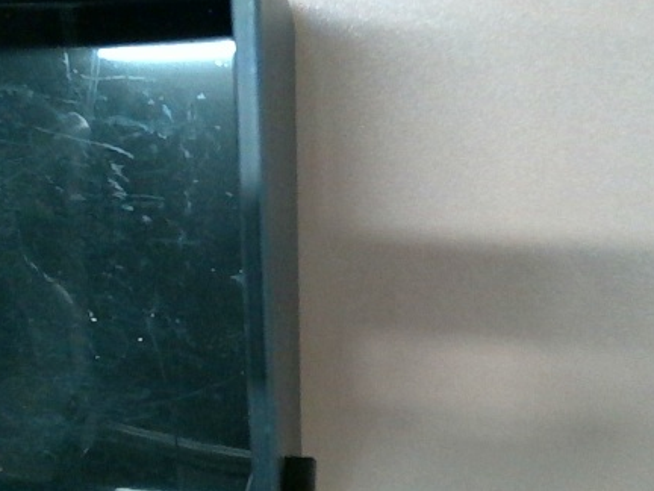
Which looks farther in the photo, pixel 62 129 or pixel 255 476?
pixel 62 129

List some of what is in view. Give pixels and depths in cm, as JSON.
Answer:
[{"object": "wall", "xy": [264, 218], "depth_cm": 8.9}]

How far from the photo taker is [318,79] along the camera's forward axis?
0.597 feet

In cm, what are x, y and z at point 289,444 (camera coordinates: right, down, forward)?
(-0.9, 4.8, 13.8)

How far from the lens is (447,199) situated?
18.3 centimetres

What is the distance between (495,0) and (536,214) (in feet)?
0.208

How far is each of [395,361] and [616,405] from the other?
0.242 feet

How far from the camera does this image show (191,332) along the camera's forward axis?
7.52 inches

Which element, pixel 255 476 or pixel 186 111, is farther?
pixel 186 111

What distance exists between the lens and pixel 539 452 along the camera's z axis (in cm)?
19.3

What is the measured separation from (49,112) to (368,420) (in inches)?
5.60

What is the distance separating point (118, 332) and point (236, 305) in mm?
41

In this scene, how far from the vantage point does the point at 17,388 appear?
19.7cm

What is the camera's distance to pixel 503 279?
185 millimetres

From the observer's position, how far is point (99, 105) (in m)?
0.182

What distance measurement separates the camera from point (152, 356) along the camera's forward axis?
193 millimetres

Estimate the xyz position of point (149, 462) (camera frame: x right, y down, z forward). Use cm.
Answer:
(-6.2, 7.5, 19.8)
